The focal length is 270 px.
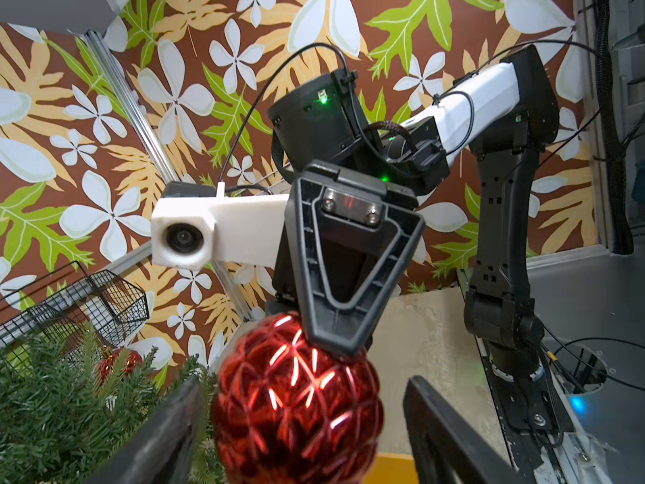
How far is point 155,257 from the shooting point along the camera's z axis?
15.7 centimetres

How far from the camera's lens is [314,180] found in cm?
13.4

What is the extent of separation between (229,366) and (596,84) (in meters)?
0.701

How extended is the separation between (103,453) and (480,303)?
490 millimetres

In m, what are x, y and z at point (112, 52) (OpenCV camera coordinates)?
(-0.611, -0.514, 0.739)

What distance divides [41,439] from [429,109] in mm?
468

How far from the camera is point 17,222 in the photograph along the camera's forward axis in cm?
50.3

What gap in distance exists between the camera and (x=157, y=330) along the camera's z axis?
0.719 m

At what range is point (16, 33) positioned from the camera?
0.569 meters

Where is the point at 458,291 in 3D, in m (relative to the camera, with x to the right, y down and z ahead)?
(0.328, 0.111, 0.686)

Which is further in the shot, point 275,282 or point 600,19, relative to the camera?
point 600,19

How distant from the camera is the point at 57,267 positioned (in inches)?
21.52

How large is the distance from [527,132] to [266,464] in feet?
1.403

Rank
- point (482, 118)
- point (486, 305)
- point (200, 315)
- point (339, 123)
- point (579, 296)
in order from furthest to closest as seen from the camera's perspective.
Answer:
point (200, 315) → point (579, 296) → point (486, 305) → point (482, 118) → point (339, 123)

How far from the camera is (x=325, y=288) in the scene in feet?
0.307

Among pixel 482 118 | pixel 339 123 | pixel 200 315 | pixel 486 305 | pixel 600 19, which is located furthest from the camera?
pixel 200 315

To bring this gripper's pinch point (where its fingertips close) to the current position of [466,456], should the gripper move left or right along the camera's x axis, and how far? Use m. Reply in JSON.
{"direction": "right", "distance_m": 0.040}

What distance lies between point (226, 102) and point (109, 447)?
0.705m

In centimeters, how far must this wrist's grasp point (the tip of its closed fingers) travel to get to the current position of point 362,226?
7.1

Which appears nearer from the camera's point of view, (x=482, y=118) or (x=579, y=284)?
(x=482, y=118)

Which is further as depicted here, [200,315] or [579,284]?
[200,315]

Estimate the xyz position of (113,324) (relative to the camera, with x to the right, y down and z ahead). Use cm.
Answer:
(-50.1, 18.4, 61.5)

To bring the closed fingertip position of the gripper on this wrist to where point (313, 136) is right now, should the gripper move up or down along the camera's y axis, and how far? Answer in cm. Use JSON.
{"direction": "up", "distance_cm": 12.4}

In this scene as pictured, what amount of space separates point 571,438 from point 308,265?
0.470 m

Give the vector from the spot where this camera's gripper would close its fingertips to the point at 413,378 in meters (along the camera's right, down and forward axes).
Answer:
(0.037, -0.006, 0.001)

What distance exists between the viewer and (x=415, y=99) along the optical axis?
0.595m

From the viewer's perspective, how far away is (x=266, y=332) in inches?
3.43
